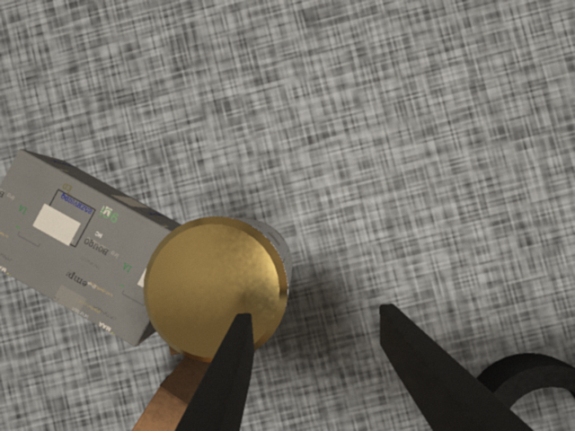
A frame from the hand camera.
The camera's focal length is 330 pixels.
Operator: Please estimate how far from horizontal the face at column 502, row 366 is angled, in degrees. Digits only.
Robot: 90
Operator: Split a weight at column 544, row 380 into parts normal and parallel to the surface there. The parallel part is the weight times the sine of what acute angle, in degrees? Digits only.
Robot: 0
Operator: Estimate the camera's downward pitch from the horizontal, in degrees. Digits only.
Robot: 87
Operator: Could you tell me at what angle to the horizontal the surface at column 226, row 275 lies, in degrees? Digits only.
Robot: 0
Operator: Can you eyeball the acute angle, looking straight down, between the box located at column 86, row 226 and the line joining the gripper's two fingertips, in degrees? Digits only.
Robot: 32
